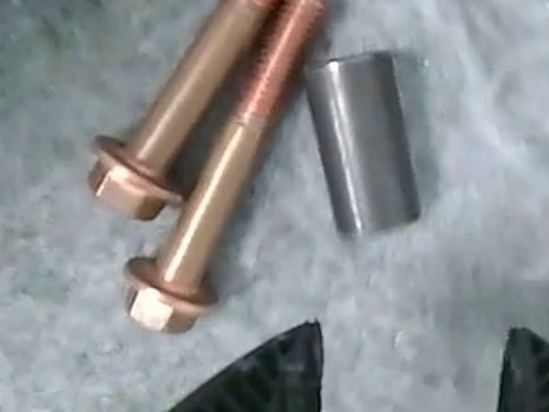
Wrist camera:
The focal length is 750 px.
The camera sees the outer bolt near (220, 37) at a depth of 153 mm.
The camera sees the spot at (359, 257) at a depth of 166 mm.
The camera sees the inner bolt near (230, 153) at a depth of 157 mm.
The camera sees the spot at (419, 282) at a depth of 166 mm.
